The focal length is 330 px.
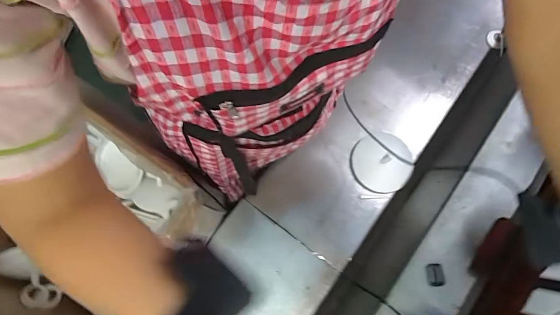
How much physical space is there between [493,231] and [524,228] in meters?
0.038

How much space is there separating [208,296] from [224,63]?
0.167 meters

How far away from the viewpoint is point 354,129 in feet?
2.293

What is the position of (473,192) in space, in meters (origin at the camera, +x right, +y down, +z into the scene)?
(0.294, 0.053, 0.499)

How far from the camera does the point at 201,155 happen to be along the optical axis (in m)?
0.489

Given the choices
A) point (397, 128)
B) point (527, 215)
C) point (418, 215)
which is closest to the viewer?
point (527, 215)

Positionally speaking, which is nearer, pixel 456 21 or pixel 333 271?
pixel 333 271

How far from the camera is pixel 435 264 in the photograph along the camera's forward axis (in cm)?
47.1

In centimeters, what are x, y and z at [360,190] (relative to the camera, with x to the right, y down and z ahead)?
(16.5, 6.7, 67.5)

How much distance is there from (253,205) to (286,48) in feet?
1.508

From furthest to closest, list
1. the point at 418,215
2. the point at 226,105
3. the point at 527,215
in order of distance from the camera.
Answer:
the point at 418,215 → the point at 527,215 → the point at 226,105

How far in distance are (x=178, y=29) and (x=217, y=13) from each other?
1.10 inches

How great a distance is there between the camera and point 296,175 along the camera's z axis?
69.7cm

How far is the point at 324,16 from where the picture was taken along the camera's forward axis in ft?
0.718

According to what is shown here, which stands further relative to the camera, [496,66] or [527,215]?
[496,66]

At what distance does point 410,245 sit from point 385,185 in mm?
124

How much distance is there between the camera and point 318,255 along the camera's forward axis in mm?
651

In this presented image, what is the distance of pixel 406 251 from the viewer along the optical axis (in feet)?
1.993

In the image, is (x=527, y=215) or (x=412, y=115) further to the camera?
(x=412, y=115)

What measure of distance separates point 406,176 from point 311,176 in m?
0.191

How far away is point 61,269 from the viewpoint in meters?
0.236

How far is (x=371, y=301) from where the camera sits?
0.579m

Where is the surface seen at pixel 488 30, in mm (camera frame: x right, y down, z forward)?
(474, -289, 748)
